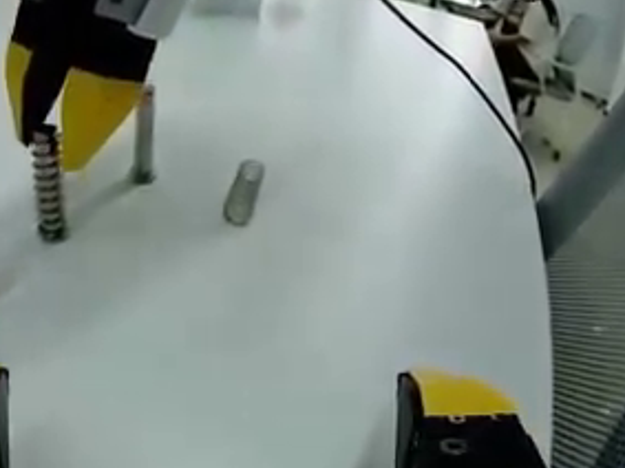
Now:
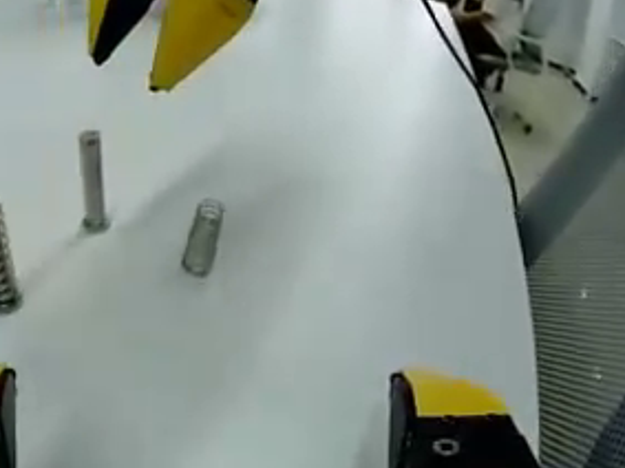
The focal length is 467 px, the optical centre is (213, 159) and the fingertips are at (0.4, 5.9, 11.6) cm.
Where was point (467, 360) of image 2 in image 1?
[475, 359]
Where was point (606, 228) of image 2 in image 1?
[620, 224]
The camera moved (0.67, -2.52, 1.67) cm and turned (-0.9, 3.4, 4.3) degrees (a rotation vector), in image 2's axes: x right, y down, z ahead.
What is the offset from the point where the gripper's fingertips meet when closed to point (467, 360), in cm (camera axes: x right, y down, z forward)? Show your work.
Same point in image 1: (475, 359)
Lens distortion: too large to triangulate
Depth by eye ≈ 18.1 cm
Right of the camera ≈ 11.9 cm
Down from the camera ≈ 9.5 cm
From the fingertips = (right, down, depth) - fingertips = (11.9, 9.5, 18.1) - (0.4, 5.9, 11.6) = (11.5, 3.6, 6.5) cm
If I closed now, would that point be between the fingertips? no
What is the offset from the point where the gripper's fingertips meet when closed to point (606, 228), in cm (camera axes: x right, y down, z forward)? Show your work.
Same point in image 1: (620, 224)
Lens distortion: too large to triangulate
Depth by eye ≈ 21.8 cm
Right of the camera ≈ 25.2 cm
Down from the camera ≈ 4.4 cm
From the fingertips = (right, down, depth) - fingertips = (25.2, 4.4, 21.8) - (0.4, 5.9, 11.6) = (24.8, -1.5, 10.2) cm
If I closed now, would that point be between the fingertips? no
